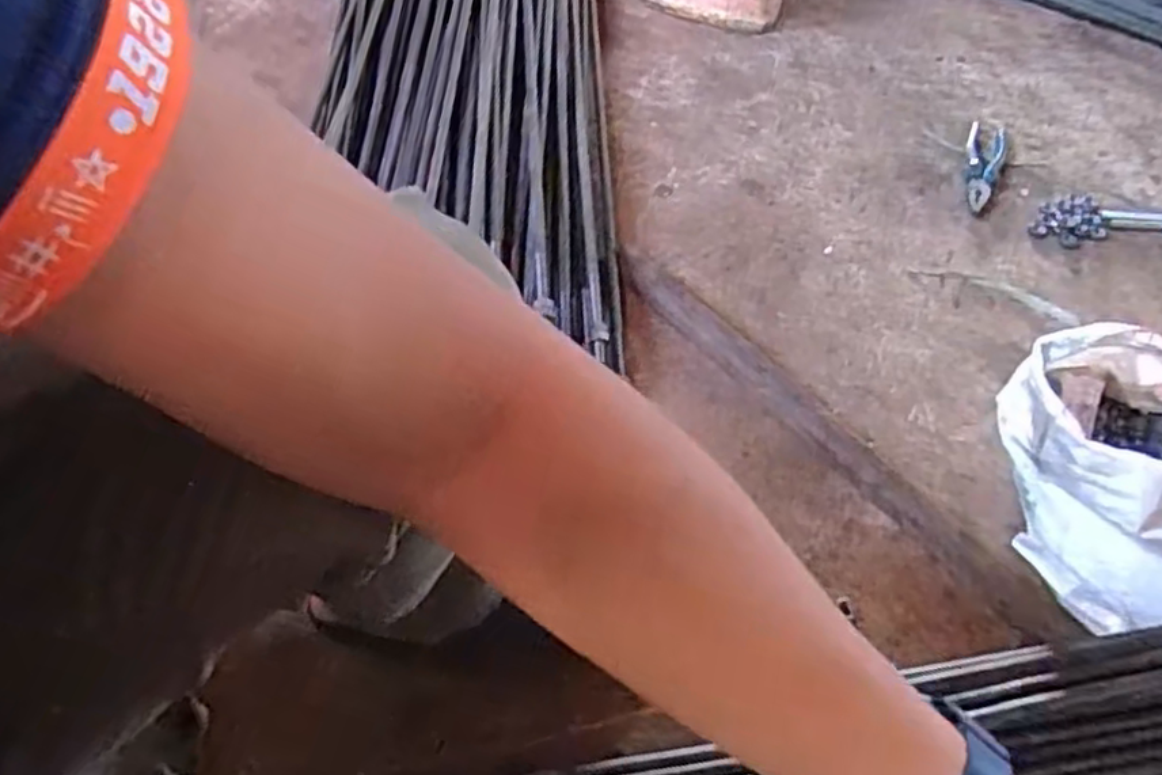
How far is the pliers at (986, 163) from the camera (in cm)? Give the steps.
Edges: (990, 124), (977, 217)
Actual span across the line of sight ≈ 12.1 cm
Span in pixels = √((990 − 977)² + (217 − 124)²) = 94 px
Focal length ≈ 850 px
Distance = focal length × actual span / span in pixels = 850 × 12.1 / 94 = 109.4 cm
